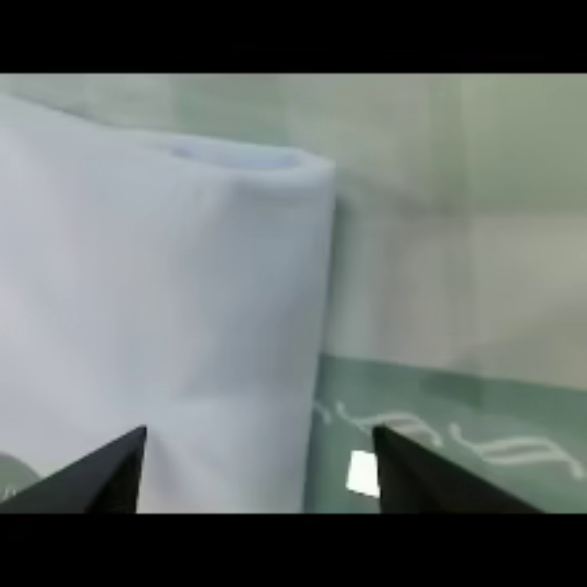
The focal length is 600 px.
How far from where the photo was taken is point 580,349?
0.442ft

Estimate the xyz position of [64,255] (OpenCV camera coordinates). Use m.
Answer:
(-0.069, -0.026, 0.218)

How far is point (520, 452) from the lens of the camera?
0.499 feet

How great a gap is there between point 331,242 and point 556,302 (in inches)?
2.31

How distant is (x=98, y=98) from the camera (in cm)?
20.0

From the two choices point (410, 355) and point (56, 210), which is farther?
point (56, 210)

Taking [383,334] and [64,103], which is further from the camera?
[64,103]

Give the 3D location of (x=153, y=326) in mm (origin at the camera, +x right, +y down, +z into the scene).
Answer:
(-35, 0, 205)

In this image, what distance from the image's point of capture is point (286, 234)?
0.171 meters

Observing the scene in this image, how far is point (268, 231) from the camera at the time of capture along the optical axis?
172 millimetres

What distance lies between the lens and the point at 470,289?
0.477 feet

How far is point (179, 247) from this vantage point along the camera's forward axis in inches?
7.37

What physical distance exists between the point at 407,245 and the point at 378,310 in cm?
2.1

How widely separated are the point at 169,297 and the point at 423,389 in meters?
0.085

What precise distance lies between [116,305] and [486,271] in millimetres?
125

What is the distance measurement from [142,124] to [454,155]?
10.3 cm

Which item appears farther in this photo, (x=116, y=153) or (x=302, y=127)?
(x=116, y=153)

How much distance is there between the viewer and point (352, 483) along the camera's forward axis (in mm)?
193

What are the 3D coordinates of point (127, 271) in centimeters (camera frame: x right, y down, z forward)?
(-4.3, -1.9, 20.4)

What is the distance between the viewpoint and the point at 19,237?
22.8 centimetres

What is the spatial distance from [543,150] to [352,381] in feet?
0.265
